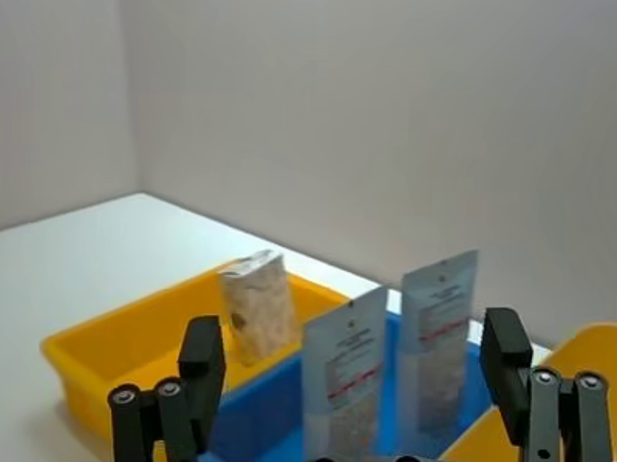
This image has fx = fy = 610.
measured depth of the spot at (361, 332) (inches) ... 14.4
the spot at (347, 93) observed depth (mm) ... 733
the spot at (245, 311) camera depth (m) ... 0.541
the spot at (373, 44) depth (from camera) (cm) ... 68.4
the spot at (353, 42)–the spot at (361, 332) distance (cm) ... 43.6
